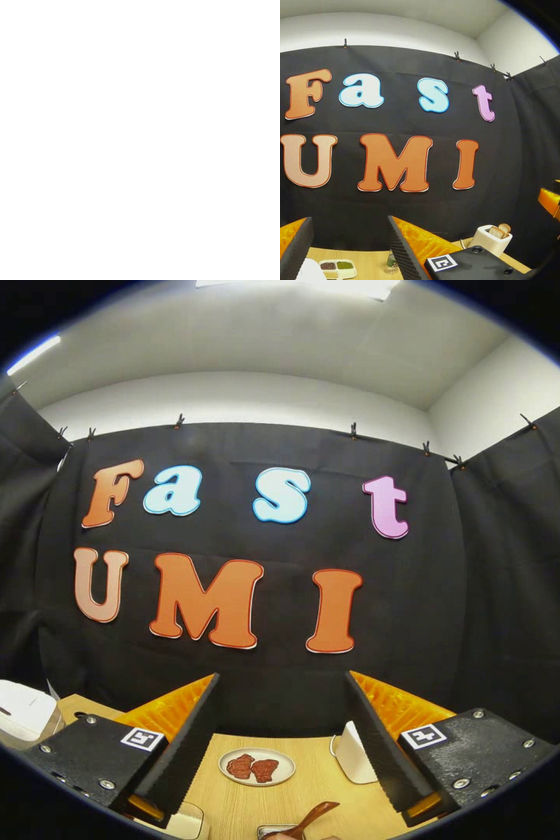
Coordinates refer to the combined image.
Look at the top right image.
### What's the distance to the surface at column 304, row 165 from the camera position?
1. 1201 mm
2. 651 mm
2

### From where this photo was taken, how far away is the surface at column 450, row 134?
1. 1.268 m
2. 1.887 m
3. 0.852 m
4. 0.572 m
3

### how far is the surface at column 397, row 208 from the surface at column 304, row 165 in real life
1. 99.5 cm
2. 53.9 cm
2

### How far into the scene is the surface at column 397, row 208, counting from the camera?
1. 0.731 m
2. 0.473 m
1

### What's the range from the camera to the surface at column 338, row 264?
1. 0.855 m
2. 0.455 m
2

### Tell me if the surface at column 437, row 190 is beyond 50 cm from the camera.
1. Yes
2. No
1

